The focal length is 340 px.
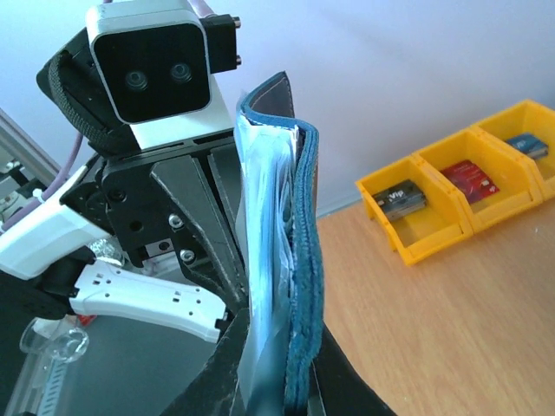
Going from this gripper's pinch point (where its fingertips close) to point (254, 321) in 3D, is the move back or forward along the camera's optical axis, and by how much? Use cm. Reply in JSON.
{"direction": "back", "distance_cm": 2.4}

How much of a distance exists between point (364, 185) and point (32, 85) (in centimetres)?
58.8

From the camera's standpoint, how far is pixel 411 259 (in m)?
0.54

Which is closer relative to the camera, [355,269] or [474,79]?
[355,269]

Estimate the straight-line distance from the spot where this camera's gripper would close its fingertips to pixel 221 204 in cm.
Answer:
6.8

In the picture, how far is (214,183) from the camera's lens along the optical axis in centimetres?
15.8

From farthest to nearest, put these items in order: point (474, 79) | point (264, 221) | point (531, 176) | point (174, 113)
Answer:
point (474, 79) > point (531, 176) > point (174, 113) > point (264, 221)

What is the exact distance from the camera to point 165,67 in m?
0.14

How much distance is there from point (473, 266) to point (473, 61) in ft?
1.25

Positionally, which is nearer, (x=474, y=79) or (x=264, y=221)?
(x=264, y=221)

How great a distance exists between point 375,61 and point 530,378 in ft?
1.70

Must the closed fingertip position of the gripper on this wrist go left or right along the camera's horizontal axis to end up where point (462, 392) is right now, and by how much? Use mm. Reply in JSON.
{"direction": "right", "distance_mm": 238}

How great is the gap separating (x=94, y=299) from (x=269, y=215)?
430mm

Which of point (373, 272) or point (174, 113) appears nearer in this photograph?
point (174, 113)

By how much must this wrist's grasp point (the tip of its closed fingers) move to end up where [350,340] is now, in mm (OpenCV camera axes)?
(116, 175, 430)

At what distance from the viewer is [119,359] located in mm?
655

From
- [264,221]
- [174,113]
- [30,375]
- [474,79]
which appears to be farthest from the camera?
[30,375]

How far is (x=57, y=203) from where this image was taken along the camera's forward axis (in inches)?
11.91

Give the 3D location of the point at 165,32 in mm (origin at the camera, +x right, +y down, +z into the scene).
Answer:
(-41, -64, 126)

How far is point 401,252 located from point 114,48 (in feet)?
1.69

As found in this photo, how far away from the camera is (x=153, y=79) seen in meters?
0.14

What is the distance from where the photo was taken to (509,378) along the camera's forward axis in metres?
0.42

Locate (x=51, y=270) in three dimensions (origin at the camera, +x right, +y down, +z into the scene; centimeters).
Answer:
(-27.8, 8.1, 41.9)

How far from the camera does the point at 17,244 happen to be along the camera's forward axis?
0.34 meters

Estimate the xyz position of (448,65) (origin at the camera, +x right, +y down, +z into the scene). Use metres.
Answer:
(0.321, -0.259, 0.623)

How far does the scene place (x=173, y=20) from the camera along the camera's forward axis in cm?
12.5

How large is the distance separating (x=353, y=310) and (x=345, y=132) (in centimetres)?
34.1
